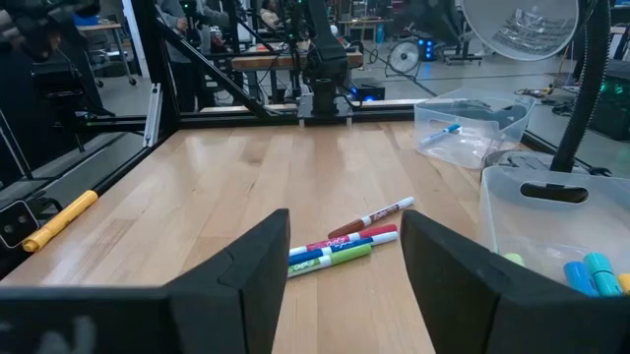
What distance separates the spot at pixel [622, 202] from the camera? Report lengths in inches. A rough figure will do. About 15 in.
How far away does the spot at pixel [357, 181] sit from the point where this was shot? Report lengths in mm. 495 mm from the camera.
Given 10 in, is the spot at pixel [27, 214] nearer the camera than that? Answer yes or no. no
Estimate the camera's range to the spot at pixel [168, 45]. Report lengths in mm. 731 mm.
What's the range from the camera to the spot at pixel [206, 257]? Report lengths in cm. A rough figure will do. The camera is 35 cm from the spot at pixel [206, 257].
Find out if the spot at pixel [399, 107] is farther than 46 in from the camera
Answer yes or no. no
